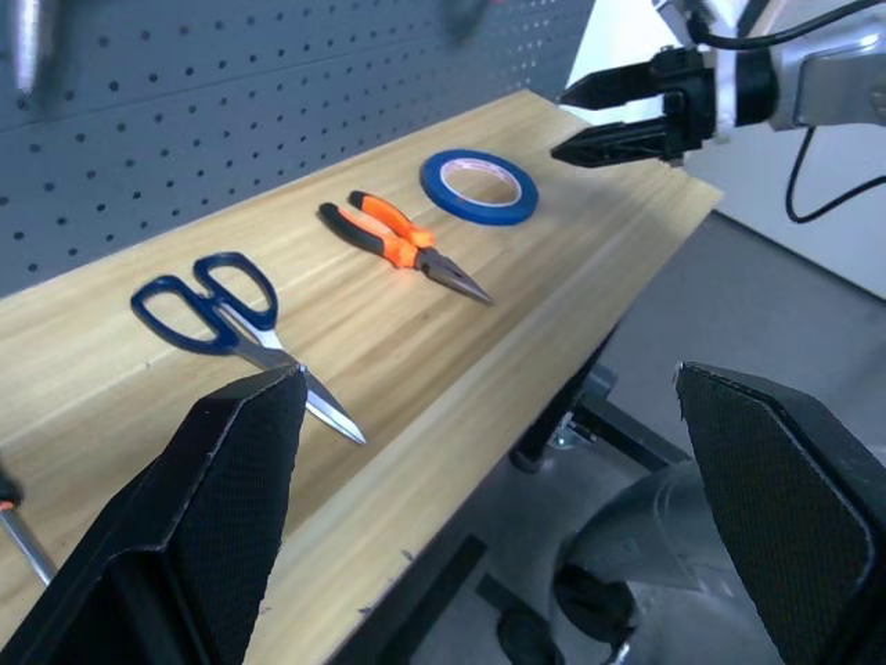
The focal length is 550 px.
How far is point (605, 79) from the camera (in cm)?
39.5
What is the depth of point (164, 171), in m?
0.369
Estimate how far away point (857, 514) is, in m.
0.060
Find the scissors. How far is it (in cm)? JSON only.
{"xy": [219, 311], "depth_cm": 35.8}
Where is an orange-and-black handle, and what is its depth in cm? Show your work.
Position in the image: (342, 222)
Edges: (320, 213), (415, 260)
Span in pixels = √((415 - 320)² + (260 - 213)²) = 106 px
Physical span ≈ 8.7 cm
Depth = focal length × physical span / span in pixels = 550 × 8.7 / 106 = 45.1 cm
